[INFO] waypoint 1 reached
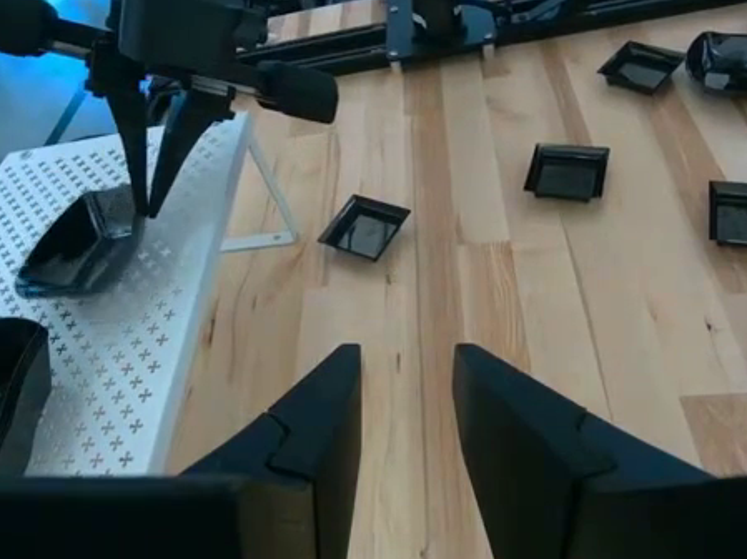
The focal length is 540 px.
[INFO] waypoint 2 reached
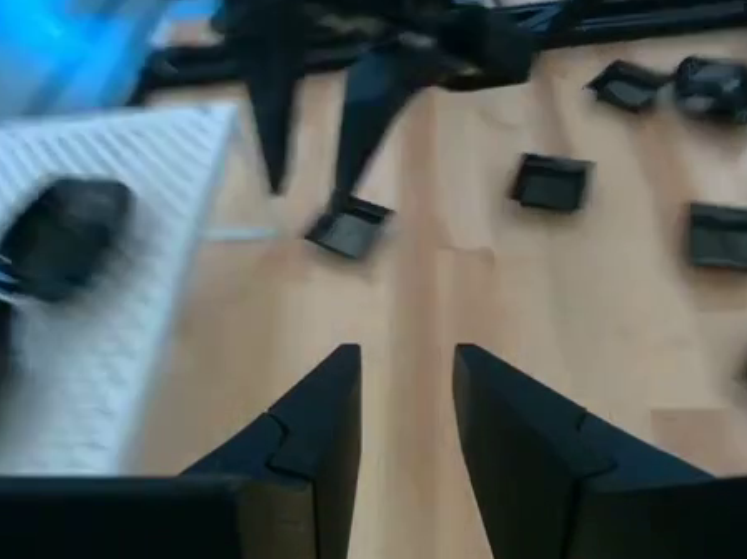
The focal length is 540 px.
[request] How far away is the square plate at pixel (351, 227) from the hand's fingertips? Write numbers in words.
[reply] Thirty-eight centimetres.
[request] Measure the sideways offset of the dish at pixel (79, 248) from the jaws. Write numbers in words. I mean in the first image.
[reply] Left eighteen centimetres.
